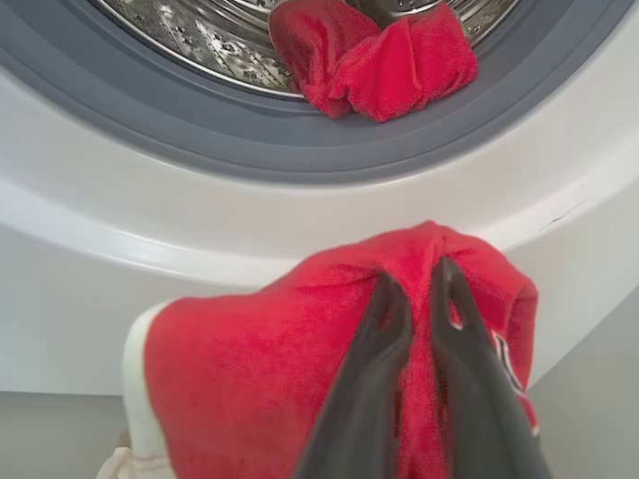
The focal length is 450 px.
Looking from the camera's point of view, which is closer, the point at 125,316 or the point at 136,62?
the point at 136,62

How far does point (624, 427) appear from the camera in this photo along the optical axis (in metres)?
0.500

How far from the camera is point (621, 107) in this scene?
8.65 inches

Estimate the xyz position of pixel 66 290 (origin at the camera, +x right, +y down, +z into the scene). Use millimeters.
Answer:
(-164, 34, 334)

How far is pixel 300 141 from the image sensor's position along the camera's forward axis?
264 millimetres

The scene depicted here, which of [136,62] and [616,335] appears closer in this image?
[136,62]

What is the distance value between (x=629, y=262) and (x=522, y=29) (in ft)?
0.639

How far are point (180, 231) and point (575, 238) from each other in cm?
26.3

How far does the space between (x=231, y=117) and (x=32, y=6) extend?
101mm

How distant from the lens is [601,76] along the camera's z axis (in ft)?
0.687

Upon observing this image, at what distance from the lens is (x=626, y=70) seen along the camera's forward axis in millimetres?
205

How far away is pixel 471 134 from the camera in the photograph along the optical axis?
9.52 inches

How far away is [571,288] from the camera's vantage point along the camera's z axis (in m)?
0.318

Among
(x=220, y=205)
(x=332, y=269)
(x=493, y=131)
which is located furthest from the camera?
(x=220, y=205)

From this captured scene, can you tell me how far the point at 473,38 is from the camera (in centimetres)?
25.3

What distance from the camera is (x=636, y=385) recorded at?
1.773 ft

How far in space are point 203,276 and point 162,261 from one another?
0.087 ft

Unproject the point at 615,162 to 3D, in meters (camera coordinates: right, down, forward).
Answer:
(0.179, -0.047, 0.238)

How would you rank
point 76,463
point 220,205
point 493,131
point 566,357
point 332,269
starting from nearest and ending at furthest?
point 332,269
point 493,131
point 220,205
point 76,463
point 566,357

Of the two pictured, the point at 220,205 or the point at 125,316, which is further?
the point at 125,316

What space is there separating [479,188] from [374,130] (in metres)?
0.077

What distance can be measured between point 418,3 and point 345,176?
1.160 ft

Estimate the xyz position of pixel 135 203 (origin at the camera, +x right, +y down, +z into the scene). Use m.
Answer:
(-0.108, -0.022, 0.296)
